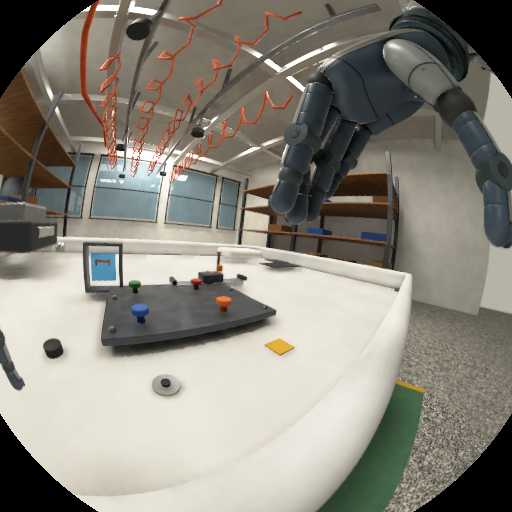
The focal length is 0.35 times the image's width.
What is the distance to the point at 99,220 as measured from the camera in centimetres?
506.5

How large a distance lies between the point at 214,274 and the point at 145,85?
499.5 centimetres

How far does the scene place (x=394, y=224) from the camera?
147.83 inches

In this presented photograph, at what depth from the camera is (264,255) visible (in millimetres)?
2058

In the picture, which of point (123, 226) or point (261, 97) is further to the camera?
point (123, 226)

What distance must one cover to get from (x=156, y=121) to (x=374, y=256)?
7638 millimetres

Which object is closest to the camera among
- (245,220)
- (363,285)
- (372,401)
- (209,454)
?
(372,401)

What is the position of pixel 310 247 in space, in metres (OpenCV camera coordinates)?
(1.824, -0.285, 5.876)

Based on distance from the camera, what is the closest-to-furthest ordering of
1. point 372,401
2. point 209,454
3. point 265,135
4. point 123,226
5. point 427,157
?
1. point 372,401
2. point 209,454
3. point 427,157
4. point 265,135
5. point 123,226

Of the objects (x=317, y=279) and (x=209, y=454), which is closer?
(x=209, y=454)

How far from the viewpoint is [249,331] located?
42.9 centimetres

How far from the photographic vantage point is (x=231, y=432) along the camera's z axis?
5.74 inches

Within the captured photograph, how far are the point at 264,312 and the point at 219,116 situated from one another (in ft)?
15.061

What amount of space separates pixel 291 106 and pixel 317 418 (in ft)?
16.801

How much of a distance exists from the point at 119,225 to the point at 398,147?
9.888 metres

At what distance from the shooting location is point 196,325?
0.351 meters

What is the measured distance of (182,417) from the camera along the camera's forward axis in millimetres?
154

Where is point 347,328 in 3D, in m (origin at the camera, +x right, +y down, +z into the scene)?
(0.275, 0.218, 0.466)

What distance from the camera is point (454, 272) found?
7.982ft

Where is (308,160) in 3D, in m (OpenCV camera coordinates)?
(0.028, -0.051, 0.084)

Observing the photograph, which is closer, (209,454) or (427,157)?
(209,454)

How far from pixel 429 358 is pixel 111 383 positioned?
2484 millimetres

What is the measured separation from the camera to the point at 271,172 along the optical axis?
7301 mm
